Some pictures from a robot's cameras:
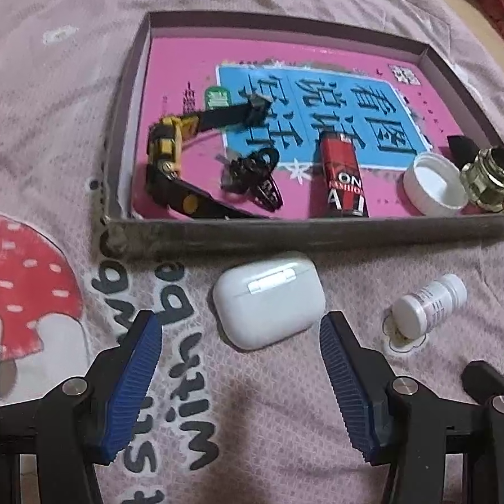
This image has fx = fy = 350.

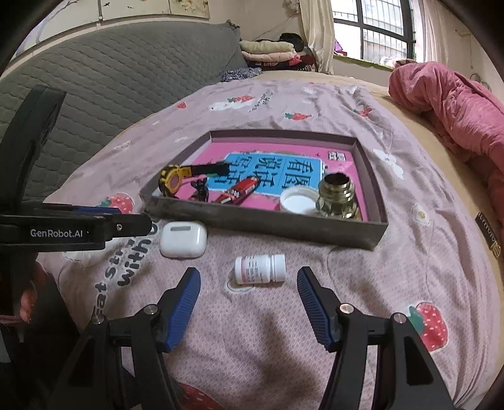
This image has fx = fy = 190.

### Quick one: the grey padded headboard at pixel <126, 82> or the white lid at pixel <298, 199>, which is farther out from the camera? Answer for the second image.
The grey padded headboard

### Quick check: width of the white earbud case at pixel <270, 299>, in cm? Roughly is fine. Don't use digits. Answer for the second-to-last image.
Six centimetres

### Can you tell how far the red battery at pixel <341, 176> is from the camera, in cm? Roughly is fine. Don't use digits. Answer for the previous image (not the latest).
Twenty centimetres

